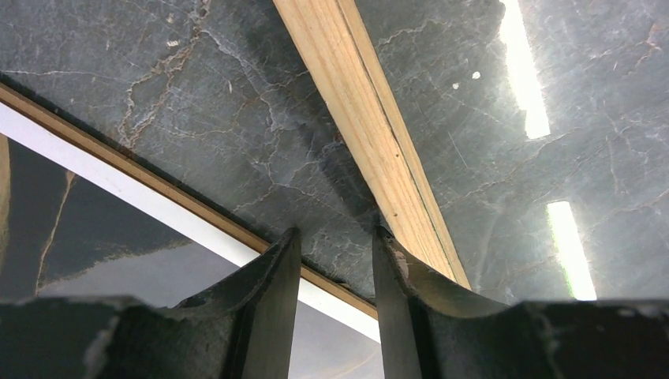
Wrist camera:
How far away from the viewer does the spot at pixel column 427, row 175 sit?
137 millimetres

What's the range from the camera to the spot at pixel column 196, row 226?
142 millimetres

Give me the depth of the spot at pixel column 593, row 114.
125 millimetres

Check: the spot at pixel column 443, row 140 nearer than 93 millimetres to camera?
no

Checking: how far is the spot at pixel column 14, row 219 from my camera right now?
139 millimetres

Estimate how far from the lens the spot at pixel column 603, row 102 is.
123 millimetres

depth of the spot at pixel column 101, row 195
134 millimetres

